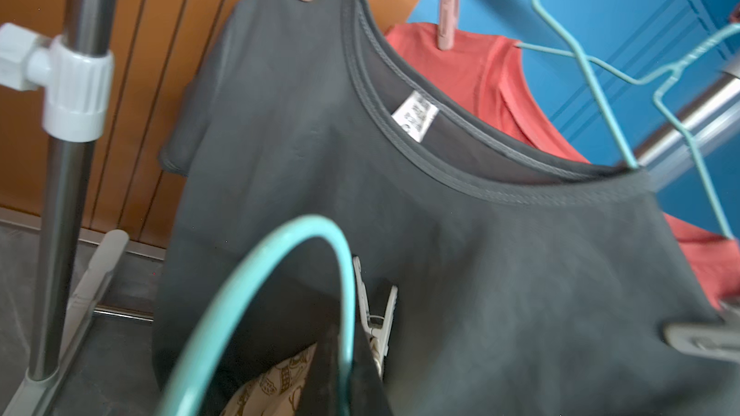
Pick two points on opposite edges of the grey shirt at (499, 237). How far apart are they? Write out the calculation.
True size ~ 41.9 cm
Edges: (162, 151), (699, 288)
Apparent size = sqrt((699 - 162)**2 + (288 - 151)**2) = 554 px
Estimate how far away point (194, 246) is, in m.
0.33
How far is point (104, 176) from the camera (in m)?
0.47
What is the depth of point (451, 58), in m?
0.29
